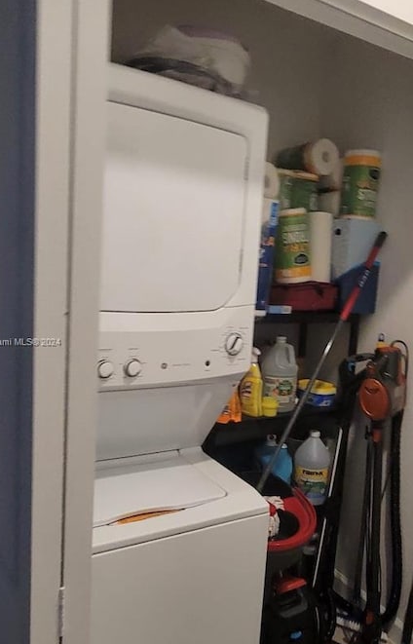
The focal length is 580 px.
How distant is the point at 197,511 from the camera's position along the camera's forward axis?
139 cm

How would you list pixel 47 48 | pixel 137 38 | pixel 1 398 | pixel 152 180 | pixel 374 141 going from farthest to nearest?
1. pixel 374 141
2. pixel 137 38
3. pixel 152 180
4. pixel 1 398
5. pixel 47 48

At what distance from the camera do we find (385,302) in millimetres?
2174

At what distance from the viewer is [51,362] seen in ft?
2.21

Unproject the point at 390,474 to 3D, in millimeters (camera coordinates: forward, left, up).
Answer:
(2122, -689, -574)

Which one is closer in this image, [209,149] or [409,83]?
[209,149]

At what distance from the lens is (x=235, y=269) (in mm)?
1529

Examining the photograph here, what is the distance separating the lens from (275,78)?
85.4 inches

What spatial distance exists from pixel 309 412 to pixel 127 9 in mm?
1444

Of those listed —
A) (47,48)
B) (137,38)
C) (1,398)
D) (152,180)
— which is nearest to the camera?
(47,48)

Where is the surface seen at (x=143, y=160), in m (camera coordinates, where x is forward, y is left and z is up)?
(1.36, 0.14, 0.37)

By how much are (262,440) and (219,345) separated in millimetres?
822

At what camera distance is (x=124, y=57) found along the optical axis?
5.95 feet

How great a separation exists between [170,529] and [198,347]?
0.44 metres

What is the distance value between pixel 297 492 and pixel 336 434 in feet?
1.13

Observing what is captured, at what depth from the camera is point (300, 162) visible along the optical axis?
209 centimetres

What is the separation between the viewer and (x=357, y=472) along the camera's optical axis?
2296 mm

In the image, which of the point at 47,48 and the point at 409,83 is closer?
the point at 47,48

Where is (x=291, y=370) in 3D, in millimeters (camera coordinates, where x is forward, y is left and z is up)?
(2012, -299, -171)

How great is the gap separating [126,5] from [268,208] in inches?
29.2

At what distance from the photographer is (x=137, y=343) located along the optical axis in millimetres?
1393

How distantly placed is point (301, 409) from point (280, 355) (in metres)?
0.20

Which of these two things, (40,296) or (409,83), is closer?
(40,296)
